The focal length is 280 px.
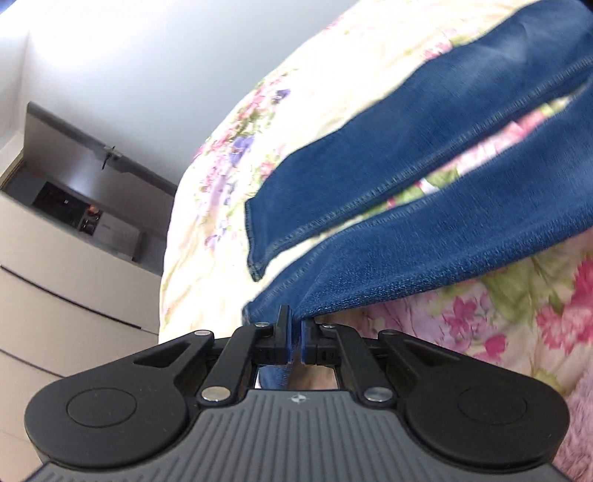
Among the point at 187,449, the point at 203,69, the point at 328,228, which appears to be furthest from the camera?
the point at 203,69

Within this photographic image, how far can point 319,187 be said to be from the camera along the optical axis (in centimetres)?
37.1

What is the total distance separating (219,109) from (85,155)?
1.16m

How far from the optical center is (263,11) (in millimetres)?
1256

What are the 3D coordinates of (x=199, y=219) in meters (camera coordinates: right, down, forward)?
(-0.228, -0.064, 0.607)

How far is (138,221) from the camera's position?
234.7 cm

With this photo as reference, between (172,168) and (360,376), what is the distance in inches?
100.21

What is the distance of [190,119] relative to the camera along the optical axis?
185.9 centimetres

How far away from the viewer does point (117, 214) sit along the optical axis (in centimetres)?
225.8

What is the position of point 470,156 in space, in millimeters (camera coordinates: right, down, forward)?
(176, -92, 232)

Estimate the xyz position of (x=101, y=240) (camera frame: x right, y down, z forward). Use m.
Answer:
(-3.058, -0.107, 3.507)

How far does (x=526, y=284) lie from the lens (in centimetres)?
15.0

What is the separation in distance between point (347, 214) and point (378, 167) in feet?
0.23

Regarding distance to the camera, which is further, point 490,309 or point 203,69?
point 203,69

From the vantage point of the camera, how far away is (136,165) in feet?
5.89

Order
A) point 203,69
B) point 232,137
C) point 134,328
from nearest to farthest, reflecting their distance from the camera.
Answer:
1. point 232,137
2. point 134,328
3. point 203,69

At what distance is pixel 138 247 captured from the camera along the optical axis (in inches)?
146.21

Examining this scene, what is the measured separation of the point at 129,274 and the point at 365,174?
1.67 m

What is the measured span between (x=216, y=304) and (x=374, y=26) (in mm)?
703

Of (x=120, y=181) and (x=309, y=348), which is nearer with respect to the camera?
(x=309, y=348)

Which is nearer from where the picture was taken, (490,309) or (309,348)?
(309,348)

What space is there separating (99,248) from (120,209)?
96.0 cm

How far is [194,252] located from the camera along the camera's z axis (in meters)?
0.55
